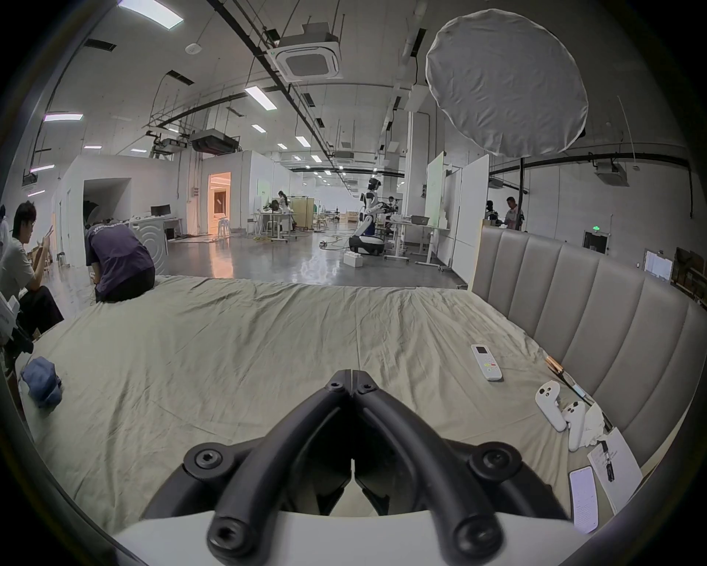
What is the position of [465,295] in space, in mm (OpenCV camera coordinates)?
(547, 58, 929)

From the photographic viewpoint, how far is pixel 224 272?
277.8 centimetres

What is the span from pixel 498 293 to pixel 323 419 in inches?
36.35

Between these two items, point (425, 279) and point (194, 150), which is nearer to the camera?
point (425, 279)

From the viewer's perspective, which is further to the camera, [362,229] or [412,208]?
[412,208]

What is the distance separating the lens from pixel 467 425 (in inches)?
11.57

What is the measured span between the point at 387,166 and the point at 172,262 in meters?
6.799

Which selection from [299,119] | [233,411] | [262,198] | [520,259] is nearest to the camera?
[233,411]

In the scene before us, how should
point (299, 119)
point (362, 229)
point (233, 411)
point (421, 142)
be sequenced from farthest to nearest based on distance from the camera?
point (299, 119)
point (421, 142)
point (362, 229)
point (233, 411)

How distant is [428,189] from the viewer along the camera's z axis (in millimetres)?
3989

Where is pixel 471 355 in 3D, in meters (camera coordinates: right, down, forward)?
(0.323, 0.198, 0.494)

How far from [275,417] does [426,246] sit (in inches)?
206.68

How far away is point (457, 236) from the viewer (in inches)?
119.46

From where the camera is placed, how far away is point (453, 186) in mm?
3171

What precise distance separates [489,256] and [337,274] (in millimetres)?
2165

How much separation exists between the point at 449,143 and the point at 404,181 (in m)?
2.076

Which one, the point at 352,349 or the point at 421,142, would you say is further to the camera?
the point at 421,142

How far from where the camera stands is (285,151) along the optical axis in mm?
6447

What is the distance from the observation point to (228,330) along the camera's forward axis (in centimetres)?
53.9

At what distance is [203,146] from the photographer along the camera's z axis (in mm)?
4455

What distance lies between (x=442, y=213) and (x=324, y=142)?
5688 mm

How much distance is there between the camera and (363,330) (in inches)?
24.04

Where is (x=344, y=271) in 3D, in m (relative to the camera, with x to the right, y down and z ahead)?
(-0.130, -0.177, 2.985)
